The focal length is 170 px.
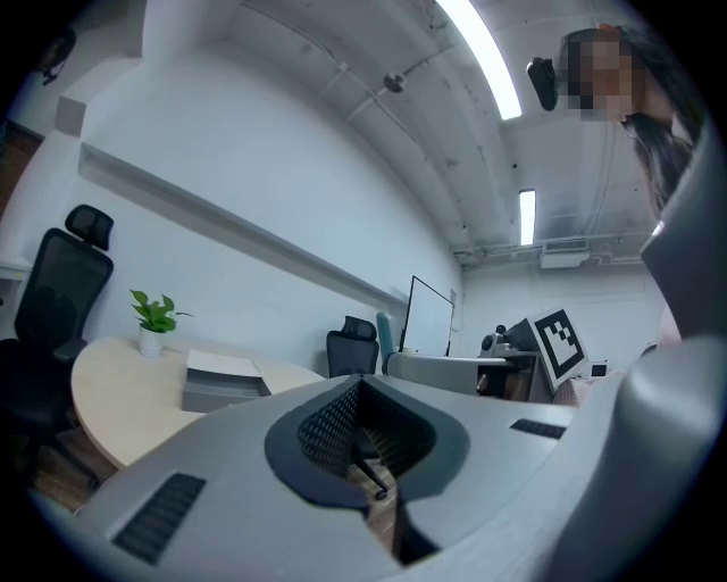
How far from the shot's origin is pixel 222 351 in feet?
2.65

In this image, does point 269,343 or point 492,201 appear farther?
point 492,201

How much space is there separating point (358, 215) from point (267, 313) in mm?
1145

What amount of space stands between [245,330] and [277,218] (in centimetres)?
75.0

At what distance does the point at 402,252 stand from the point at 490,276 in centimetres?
304.5

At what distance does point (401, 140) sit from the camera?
1.70 metres

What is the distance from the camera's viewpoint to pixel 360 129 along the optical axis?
64.66 inches

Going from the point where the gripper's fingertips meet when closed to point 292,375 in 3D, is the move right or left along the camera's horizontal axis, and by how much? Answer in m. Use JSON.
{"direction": "left", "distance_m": 0.328}

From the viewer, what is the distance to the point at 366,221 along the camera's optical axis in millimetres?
1608

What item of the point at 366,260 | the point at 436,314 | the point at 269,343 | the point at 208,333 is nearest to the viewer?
the point at 208,333

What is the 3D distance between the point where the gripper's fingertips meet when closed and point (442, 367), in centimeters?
6.0

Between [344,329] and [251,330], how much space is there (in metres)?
0.66

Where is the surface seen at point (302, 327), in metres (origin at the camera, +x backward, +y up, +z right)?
(-1.252, -0.307, -0.450)

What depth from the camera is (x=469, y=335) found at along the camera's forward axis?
3.47 meters

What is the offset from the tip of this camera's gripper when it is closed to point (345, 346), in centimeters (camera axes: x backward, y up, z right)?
(-116.9, -39.7, -13.0)

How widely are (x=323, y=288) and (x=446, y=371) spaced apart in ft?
4.39

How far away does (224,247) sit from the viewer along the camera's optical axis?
2.933ft

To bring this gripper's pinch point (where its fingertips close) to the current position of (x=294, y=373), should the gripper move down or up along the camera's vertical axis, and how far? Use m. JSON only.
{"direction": "down", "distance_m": 0.367}

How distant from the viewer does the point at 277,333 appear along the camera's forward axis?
111.4 cm

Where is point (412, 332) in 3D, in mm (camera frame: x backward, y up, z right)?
(-1673, -456, 519)

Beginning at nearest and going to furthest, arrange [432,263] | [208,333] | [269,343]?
[208,333] → [269,343] → [432,263]

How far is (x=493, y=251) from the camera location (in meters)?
3.17

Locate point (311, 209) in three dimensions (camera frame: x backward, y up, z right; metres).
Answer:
(-1.190, 0.583, -0.372)

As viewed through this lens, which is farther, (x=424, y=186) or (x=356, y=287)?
(x=424, y=186)

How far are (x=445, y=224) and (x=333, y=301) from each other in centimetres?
263.7

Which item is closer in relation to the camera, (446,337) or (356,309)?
(356,309)

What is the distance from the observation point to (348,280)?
158.4 cm
